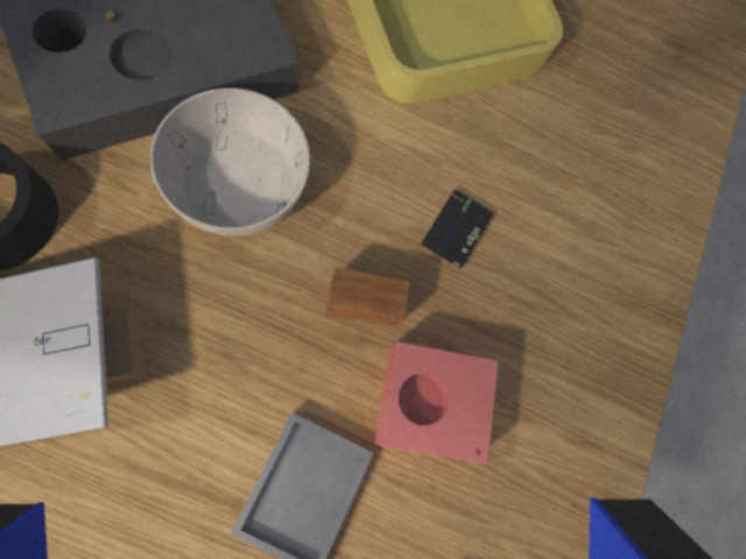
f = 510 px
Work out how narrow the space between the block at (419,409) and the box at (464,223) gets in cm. approximately 8.3 cm
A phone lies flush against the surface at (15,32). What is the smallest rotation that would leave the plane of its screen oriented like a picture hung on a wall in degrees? approximately 90 degrees
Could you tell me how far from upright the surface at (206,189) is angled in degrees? approximately 90 degrees
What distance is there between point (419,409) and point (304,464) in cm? approximately 10.1 cm
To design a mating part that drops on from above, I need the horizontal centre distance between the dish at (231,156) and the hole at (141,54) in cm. approximately 12.2 cm
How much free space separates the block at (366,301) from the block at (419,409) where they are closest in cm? approximately 1.9 cm
